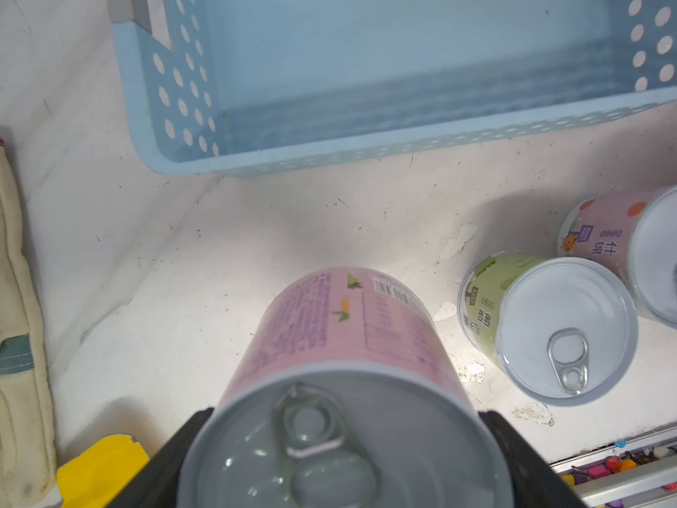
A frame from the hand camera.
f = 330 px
range the surface at [501, 164] to the surface at [390, 465]: 21.1 cm
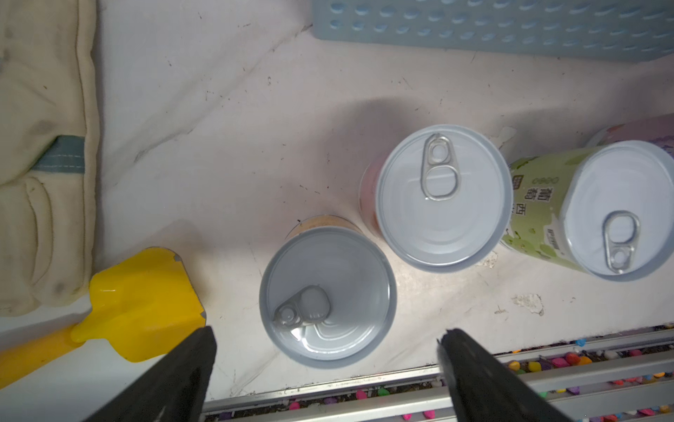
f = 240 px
range the surface at [177, 25] to the surface at [520, 50]: 25.5 cm
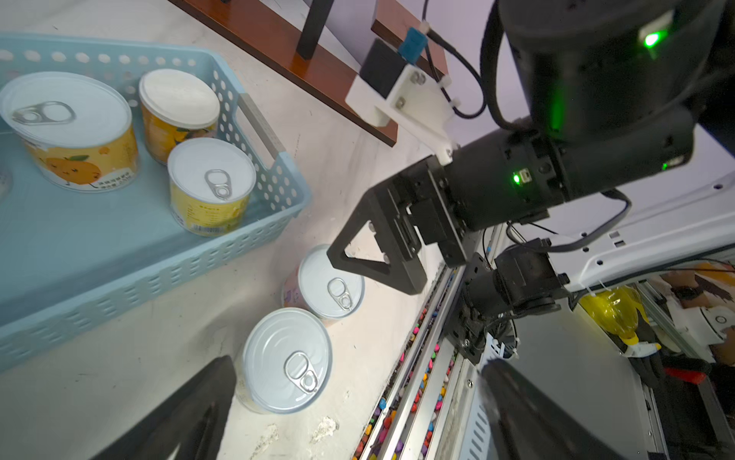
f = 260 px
range the surface at [282, 304] to the surface at [64, 218]: 20.4 cm
